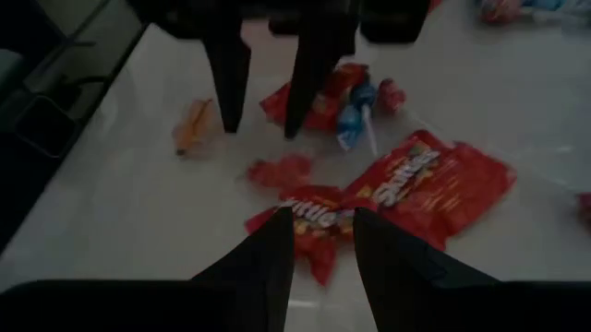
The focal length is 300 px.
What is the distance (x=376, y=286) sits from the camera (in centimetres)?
8.3

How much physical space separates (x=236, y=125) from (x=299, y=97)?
48 millimetres

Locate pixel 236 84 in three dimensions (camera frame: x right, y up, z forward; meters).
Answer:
(-0.040, 0.055, 0.198)

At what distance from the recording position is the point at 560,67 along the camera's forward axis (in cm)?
24.3

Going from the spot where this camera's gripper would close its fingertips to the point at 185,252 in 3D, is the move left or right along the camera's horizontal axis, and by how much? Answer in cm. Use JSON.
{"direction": "left", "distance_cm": 8.6}

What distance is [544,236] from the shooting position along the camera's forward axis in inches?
6.79

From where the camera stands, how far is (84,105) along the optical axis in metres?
0.300

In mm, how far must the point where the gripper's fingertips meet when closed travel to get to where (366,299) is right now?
86

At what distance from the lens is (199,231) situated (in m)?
0.207

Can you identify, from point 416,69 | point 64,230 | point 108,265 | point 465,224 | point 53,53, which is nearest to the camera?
point 465,224

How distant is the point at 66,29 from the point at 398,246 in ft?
9.331

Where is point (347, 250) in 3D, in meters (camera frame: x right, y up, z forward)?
(0.030, -0.051, 0.185)

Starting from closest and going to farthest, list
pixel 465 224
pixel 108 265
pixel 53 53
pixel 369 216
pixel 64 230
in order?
pixel 369 216 < pixel 465 224 < pixel 108 265 < pixel 64 230 < pixel 53 53

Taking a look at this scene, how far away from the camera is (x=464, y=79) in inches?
9.88

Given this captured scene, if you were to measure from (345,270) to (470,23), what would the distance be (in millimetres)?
272

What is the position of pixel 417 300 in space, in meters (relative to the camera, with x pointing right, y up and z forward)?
(0.024, -0.027, 0.061)

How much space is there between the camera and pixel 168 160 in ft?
0.817

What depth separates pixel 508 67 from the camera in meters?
0.251

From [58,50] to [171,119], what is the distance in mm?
2435

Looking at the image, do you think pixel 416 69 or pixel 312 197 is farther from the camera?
pixel 416 69

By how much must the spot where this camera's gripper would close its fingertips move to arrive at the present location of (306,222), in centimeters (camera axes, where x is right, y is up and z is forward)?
(-0.6, -1.2, 5.8)

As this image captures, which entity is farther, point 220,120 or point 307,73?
point 220,120

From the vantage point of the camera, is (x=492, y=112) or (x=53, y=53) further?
(x=53, y=53)

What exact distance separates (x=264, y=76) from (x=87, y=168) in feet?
0.585

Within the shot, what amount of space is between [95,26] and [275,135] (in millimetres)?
2624

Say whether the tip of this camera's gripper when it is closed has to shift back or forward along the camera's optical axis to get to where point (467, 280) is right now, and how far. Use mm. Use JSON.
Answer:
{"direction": "back", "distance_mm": 52}

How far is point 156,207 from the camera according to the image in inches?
8.83
